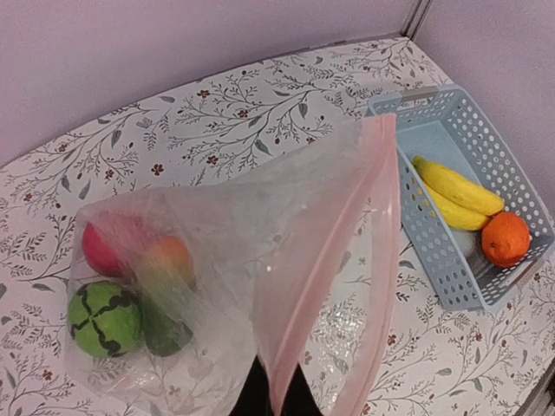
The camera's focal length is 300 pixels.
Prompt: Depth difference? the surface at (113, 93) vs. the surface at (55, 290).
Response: ~103mm

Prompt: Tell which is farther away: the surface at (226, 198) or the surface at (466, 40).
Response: The surface at (466, 40)

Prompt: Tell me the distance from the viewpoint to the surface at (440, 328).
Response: ~312mm

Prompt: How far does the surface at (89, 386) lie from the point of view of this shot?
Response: ~246mm

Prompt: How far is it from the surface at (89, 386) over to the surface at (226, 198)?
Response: ~285mm

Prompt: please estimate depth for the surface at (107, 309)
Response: ~238mm

